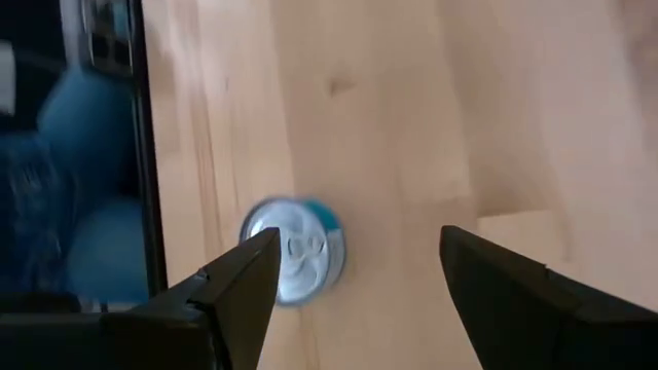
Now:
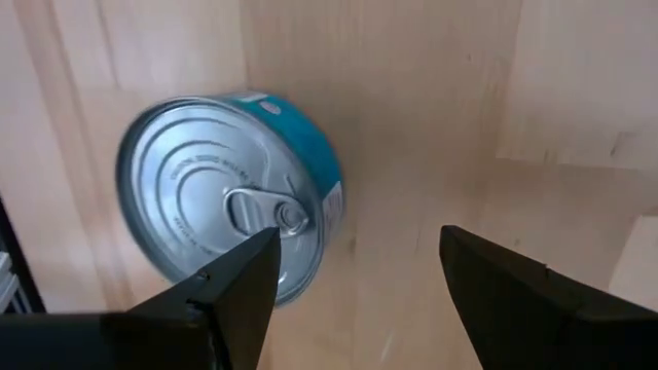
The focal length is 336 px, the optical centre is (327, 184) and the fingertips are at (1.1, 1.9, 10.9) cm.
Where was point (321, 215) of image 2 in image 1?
[328, 241]
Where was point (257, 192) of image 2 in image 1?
[300, 236]
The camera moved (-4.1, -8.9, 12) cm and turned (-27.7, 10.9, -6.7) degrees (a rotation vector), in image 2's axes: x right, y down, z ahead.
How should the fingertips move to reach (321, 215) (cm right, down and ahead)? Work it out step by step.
Match in image 1: (328, 241)
Lens distortion: small
Without the rotation = (328, 241) rotated by (27.7, -10.9, 6.7) degrees = (264, 69)
Disparity in y = 69 - 215 = -146 px
Pixels from centre = 69 - 184 = -115 px
Depth = (focal length × move down - pixels from centre × move ahead) / disparity = (336 × (-8.9) - (-115) × 12) / (-146) = (-2990.4 - (-1380)) / (-146) = -1610.4 / (-146) = 11.0 cm
Right of the camera = (x - centre x) × depth / focal length = (321 - 327) × 11.0 / 336 = -0.2 cm
Down from the camera = (y - centre y) × depth / focal length = (215 - 184) × 11.0 / 336 = 1.0 cm
Offset = (right, down, depth) - fingertips = (-0.2, 1.0, 11.0) - (1.1, 1.9, 10.9) = (-1.3, -0.9, 0.1) cm
Between the fingers? yes
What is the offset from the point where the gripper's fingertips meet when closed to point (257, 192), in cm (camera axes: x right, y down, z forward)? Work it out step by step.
Match in image 1: (300, 236)
Lens distortion: small
Without the rotation = (300, 236) rotated by (27.7, -10.9, 6.7) degrees = (233, 60)
Disparity in y = 60 - 192 = -132 px
Pixels from centre = 60 - 184 = -124 px
Depth = (focal length × move down - pixels from centre × move ahead) / disparity = (336 × (-8.9) - (-124) × 12) / (-132) = (-2990.4 - (-1488)) / (-132) = -1502.4 / (-132) = 11.4 cm
Right of the camera = (x - centre x) × depth / focal length = (257 - 327) × 11.4 / 336 = -2.4 cm
Down from the camera = (y - centre y) × depth / focal length = (192 - 184) × 11.4 / 336 = 0.3 cm
Offset = (right, down, depth) - fingertips = (-2.4, 0.3, 11.4) - (1.1, 1.9, 10.9) = (-3.5, -1.6, 0.5) cm
Between the fingers? maybe
